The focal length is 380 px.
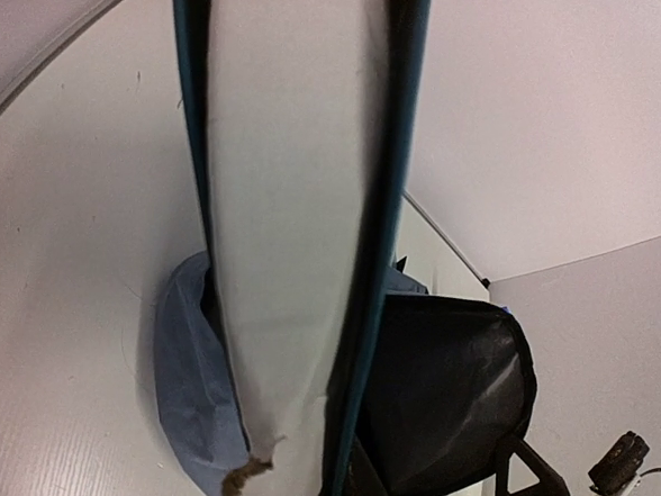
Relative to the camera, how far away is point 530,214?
2.702ft

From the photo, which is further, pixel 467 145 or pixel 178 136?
pixel 467 145

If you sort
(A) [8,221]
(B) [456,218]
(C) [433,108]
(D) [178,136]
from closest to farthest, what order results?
(A) [8,221] < (D) [178,136] < (C) [433,108] < (B) [456,218]

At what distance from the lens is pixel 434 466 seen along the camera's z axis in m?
0.288

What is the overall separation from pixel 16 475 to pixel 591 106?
0.924 meters

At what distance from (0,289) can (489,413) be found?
16.62 inches

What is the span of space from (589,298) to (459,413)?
2.686ft

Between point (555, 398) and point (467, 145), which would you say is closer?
point (467, 145)

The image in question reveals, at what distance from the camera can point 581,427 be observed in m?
0.714

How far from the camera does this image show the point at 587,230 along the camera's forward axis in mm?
826

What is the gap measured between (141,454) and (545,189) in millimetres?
858

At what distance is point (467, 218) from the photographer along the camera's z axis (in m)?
0.880

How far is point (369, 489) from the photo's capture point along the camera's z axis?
66 millimetres

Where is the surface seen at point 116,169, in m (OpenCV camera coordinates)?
(-0.215, -0.080, 0.338)

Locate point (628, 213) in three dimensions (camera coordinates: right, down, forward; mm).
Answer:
(735, -85, 743)

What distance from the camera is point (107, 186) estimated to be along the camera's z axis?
327 mm

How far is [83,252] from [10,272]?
2.85 inches

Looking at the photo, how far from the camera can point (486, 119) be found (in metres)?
0.639

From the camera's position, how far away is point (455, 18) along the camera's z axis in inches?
19.46

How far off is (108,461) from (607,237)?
1.111 m

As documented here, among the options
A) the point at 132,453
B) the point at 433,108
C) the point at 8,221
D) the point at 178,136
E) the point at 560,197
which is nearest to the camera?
the point at 8,221

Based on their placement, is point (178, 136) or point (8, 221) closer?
point (8, 221)

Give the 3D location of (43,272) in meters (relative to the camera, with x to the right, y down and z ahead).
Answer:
(-0.245, 0.021, 0.263)
